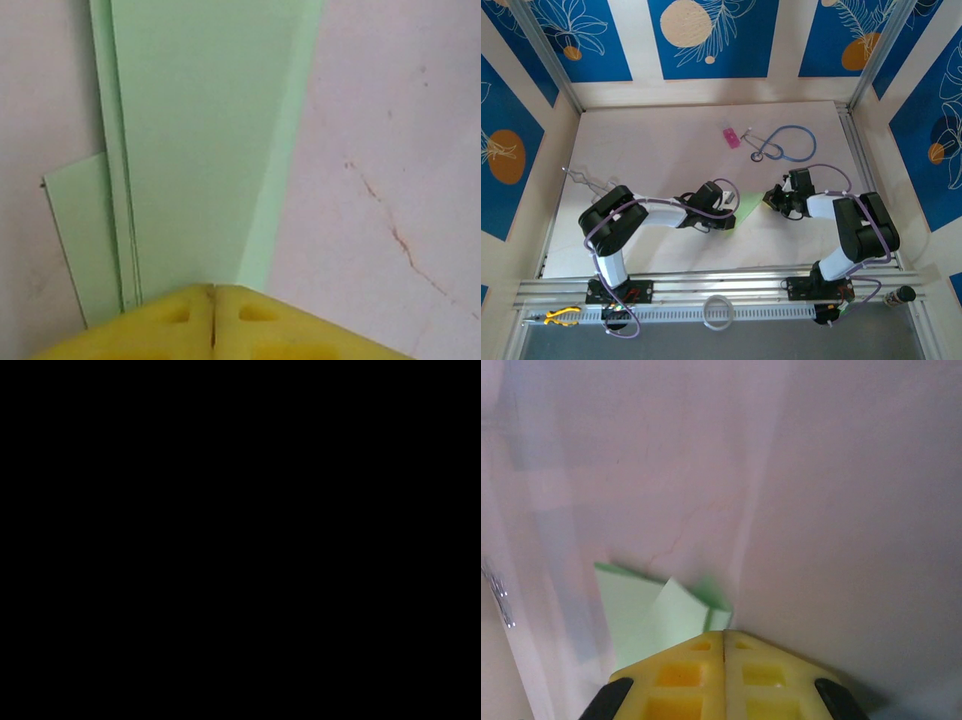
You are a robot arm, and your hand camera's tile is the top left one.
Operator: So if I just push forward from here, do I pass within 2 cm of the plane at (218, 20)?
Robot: No
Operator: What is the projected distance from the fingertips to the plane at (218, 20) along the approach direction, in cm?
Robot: 2.0 cm
